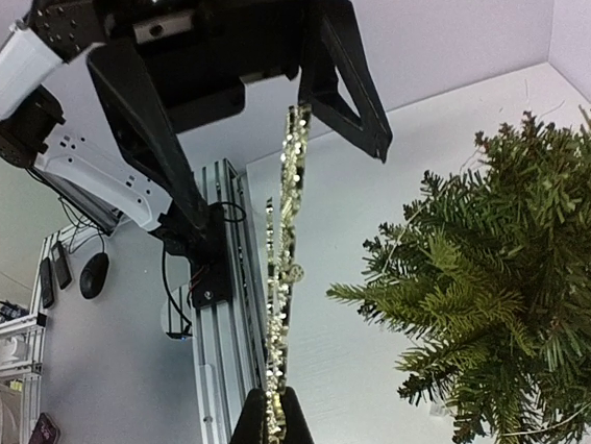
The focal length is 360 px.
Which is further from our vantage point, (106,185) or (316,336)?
(316,336)

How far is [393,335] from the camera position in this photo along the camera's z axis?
45.0 cm

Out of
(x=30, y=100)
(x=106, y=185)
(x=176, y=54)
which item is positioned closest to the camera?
(x=176, y=54)

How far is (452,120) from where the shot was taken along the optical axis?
1.979 ft

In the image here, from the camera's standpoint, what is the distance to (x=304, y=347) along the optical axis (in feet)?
1.58

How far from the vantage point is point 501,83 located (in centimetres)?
61.0

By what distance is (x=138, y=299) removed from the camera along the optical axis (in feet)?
2.02

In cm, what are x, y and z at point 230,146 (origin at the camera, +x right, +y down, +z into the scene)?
(-12.5, -14.7, 67.8)

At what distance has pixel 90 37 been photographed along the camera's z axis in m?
0.20

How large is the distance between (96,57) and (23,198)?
1.33 m

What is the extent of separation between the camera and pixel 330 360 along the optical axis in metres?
0.46

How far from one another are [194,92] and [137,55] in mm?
53

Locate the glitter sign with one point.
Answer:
(285,252)

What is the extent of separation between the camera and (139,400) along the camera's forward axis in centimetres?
50.4

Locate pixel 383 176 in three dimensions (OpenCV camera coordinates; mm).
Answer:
(148, -76, 590)

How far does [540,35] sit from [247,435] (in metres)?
0.84

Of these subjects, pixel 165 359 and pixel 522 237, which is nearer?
pixel 522 237

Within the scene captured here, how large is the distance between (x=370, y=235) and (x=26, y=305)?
6.740 feet
